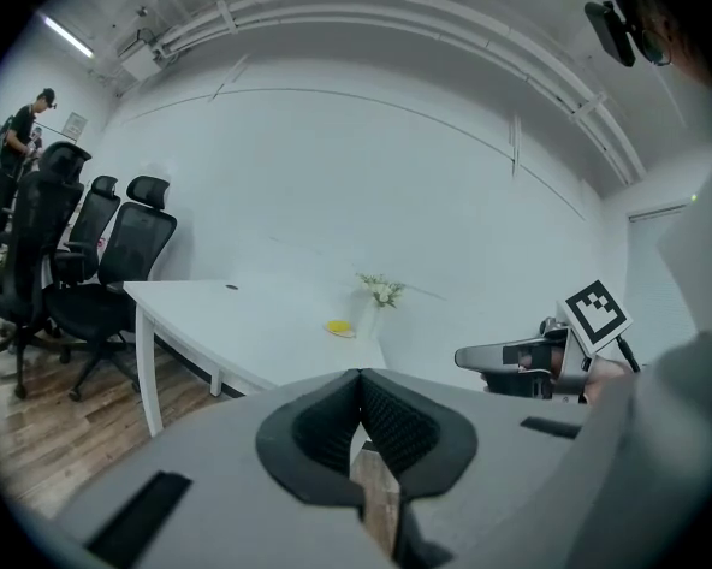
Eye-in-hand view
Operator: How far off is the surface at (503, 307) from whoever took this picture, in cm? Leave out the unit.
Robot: 94.2
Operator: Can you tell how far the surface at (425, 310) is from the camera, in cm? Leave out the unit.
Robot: 95.2
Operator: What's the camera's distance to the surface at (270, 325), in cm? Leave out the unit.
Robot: 62.3
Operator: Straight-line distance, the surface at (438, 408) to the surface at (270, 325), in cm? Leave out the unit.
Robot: 66.8
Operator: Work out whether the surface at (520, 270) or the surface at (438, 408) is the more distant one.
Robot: surface at (520, 270)
